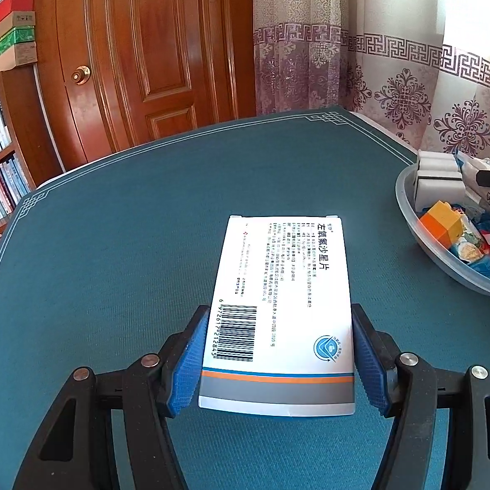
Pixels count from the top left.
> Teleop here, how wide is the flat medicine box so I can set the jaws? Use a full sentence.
The span of the flat medicine box from edge to edge is 6.3 cm.
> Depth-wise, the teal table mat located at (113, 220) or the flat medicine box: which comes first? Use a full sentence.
Of the teal table mat and the flat medicine box, the shallower in depth is the flat medicine box.
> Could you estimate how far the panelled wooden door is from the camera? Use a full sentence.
The panelled wooden door has a depth from the camera of 59.8 cm.
